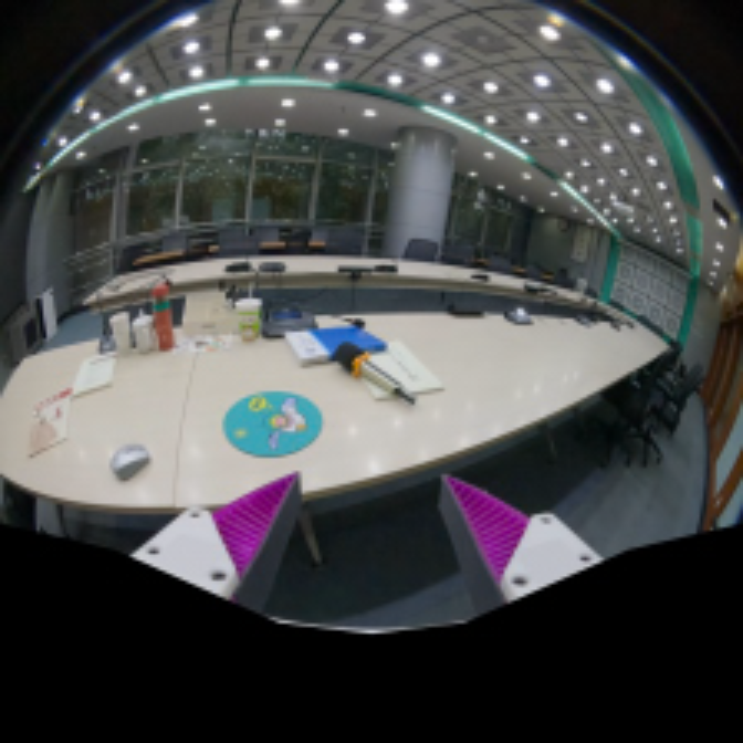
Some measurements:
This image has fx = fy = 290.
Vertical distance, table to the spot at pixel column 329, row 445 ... 0.0 centimetres.
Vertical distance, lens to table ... 41.9 centimetres.
